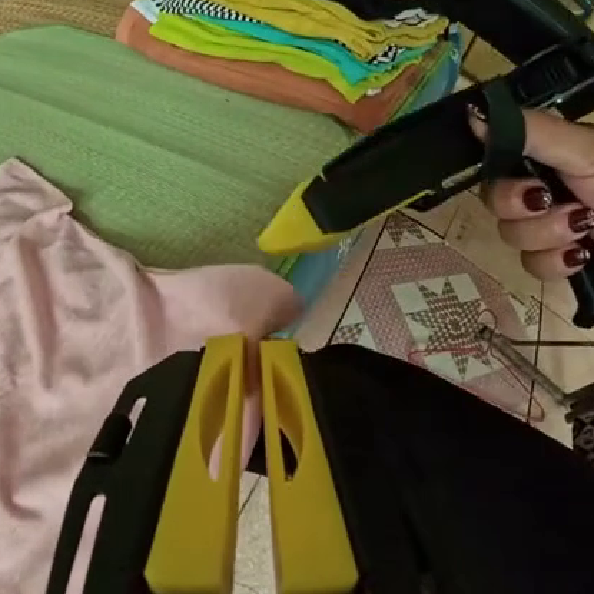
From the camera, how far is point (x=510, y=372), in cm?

Approximately 146.9 cm.

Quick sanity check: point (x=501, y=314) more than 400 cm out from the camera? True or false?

False.

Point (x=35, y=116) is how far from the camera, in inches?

Approximately 23.6 in.

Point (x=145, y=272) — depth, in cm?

Approximately 43.1 cm.

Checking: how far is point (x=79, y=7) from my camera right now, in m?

Approximately 0.892 m.

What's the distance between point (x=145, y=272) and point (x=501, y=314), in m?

Approximately 1.617 m.

